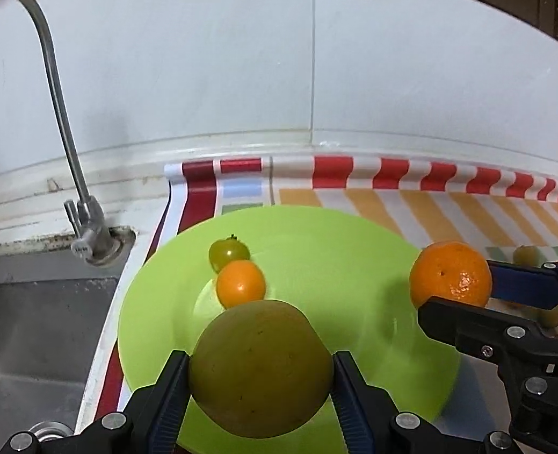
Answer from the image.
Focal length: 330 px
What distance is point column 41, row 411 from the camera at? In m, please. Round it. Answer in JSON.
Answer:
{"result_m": 0.16}
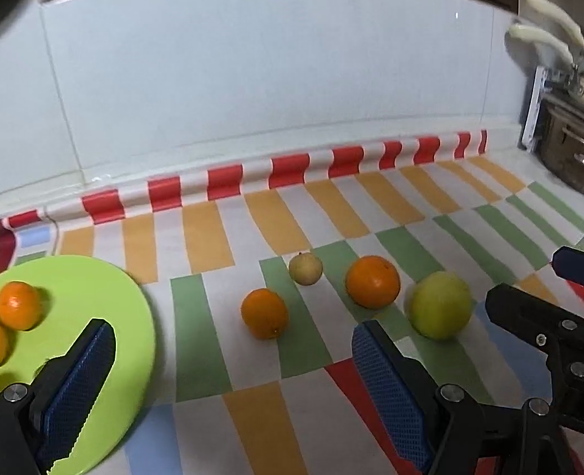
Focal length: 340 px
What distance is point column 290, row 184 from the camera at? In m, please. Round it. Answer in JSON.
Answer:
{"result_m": 0.40}
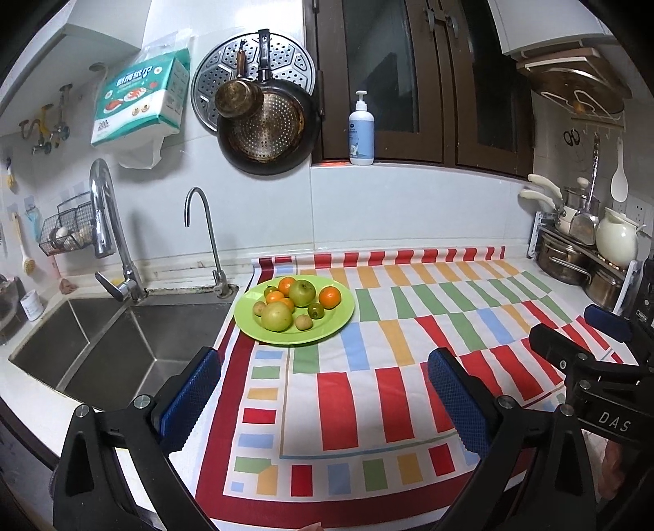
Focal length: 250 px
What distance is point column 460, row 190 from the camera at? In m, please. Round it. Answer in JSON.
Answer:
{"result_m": 0.57}
